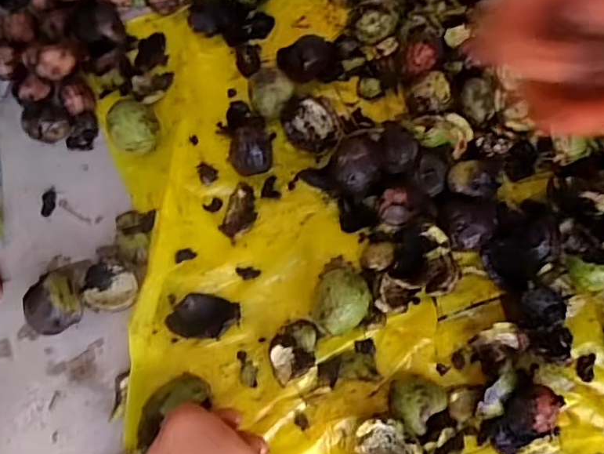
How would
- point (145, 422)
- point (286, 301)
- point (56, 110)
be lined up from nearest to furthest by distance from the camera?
point (145, 422)
point (286, 301)
point (56, 110)

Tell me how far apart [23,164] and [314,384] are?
326 millimetres

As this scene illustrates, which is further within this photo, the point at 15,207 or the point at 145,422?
the point at 15,207

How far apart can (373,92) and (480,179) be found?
129mm

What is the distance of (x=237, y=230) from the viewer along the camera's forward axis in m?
0.446

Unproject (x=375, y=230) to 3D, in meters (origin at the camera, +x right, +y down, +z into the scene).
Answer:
(0.059, 0.003, 0.427)

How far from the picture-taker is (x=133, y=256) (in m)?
0.437

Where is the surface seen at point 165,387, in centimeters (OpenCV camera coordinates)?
(-10.3, 12.1, 39.4)

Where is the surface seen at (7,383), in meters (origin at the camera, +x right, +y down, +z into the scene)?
(-0.232, 0.123, 0.412)

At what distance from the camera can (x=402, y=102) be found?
49.0cm

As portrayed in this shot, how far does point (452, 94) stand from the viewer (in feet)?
1.492

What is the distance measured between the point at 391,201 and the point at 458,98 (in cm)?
11.5

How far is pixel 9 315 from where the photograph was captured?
0.426 meters

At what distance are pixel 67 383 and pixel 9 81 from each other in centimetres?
29.0

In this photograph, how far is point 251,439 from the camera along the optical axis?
35.2cm

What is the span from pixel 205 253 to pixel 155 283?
51mm

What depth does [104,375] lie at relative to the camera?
41.3cm

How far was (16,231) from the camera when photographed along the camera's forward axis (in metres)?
0.456

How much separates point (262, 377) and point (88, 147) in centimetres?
26.1

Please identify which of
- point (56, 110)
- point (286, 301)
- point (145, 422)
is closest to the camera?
point (145, 422)

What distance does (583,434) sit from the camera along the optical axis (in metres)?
0.376

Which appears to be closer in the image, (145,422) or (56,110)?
(145,422)

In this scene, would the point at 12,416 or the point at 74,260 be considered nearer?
the point at 12,416
